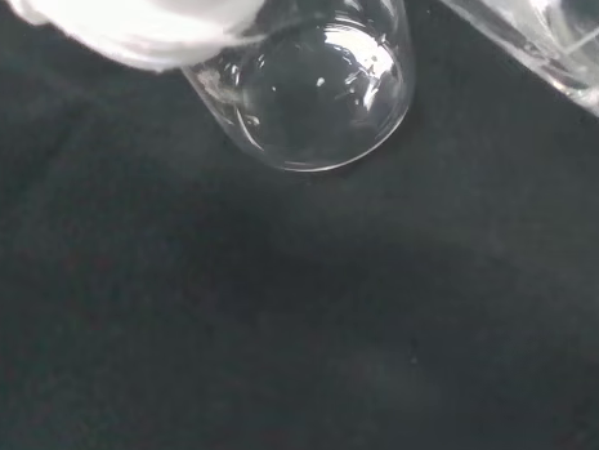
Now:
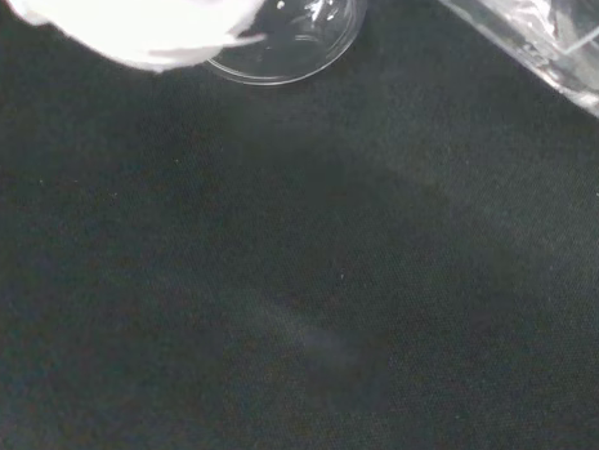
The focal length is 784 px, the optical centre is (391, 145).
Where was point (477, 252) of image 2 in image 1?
[558, 321]
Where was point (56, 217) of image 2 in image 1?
[119, 325]
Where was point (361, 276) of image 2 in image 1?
[434, 359]
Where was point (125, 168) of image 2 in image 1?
[185, 268]
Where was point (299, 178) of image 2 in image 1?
[360, 260]
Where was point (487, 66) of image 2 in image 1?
[546, 124]
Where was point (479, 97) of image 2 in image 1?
[541, 156]
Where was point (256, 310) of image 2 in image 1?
[326, 405]
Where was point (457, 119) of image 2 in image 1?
[520, 181]
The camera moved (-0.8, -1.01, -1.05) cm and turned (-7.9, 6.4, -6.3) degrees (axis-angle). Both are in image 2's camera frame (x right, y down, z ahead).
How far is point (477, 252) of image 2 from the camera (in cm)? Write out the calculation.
In image 1: (558, 321)
Lens distortion: small
With the camera's turn undone = (558, 321) rotated by (7.9, -6.4, 6.3) degrees = (452, 220)
Disparity in y = 220 − 252 = -32 px
Pixels from centre = 220 − 145 = 75 px
Depth = (focal length × move down − pixels from centre × move ahead) ÷ disparity = (784 × (-1.01) − 75 × (-1.05)) ÷ (-32) = (-791.84 − (-78.75)) ÷ (-32) = -713.09 ÷ (-32) = 22.3 cm
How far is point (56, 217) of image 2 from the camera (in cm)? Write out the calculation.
In image 1: (119, 325)
Lens distortion: small
With the camera's turn undone = (119, 325) rotated by (7.9, -6.4, 6.3) degrees = (10, 184)
Disparity in x = 10 − 56 = -46 px
Pixels from centre = 10 − 391 = -381 px
Depth = (focal length × move right − pixels from centre × move ahead) ÷ disparity = (784 × (-0.8) − (-381) × (-1.05)) ÷ (-46) = (-627.2 − 400.05) ÷ (-46) = -1027.25 ÷ (-46) = 22.3 cm
